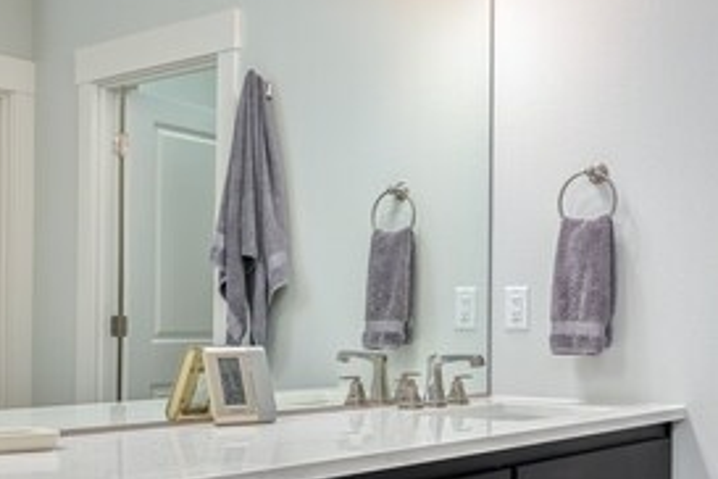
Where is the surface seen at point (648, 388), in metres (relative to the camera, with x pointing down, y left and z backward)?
(0.36, -0.71, -2.60)

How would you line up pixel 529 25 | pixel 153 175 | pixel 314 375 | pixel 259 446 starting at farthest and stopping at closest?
pixel 529 25 → pixel 314 375 → pixel 153 175 → pixel 259 446

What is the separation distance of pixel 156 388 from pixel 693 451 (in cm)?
129

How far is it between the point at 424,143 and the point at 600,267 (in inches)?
21.2

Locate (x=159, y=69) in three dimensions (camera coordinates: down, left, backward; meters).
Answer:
(-0.32, 0.39, -2.07)

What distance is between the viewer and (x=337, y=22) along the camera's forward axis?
2.57 m

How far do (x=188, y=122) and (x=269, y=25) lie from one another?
1.09ft

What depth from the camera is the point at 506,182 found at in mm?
2882

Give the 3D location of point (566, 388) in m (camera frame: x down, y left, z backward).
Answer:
(0.39, -0.54, -2.74)

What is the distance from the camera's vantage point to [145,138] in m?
2.05

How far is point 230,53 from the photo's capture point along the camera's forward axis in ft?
7.38

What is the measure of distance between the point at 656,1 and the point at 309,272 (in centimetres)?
108

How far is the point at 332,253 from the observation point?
250 centimetres

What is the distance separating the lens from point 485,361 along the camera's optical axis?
2.85 m

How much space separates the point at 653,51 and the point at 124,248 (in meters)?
1.41

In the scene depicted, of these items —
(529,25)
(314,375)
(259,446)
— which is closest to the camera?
(259,446)

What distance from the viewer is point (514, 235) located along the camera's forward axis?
2861mm

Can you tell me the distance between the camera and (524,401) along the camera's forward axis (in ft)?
9.04

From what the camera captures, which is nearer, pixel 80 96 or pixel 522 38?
pixel 80 96

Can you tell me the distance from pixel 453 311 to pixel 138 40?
1172 mm

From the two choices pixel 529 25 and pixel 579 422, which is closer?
pixel 579 422

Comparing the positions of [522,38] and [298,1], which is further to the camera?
[522,38]

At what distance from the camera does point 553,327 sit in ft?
8.84
